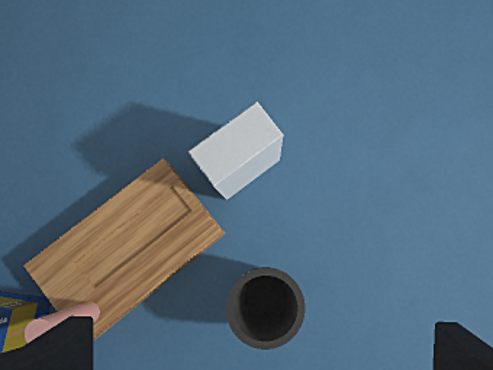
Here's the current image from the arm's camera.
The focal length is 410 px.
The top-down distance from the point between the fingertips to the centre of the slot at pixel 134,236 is 10.0 centimetres.
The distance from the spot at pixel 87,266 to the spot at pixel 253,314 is 12.3 centimetres.
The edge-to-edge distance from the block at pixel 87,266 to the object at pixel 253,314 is 3.3 centimetres.
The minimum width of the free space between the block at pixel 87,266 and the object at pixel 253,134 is 1.7 centimetres.
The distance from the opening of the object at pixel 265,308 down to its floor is 5.0 centimetres.
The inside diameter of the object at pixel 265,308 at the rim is 4.0 centimetres.
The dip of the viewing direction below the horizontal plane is 82 deg.
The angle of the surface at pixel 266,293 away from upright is 90 deg.
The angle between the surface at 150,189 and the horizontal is 1 deg.
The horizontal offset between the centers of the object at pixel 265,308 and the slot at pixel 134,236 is 10.4 centimetres.
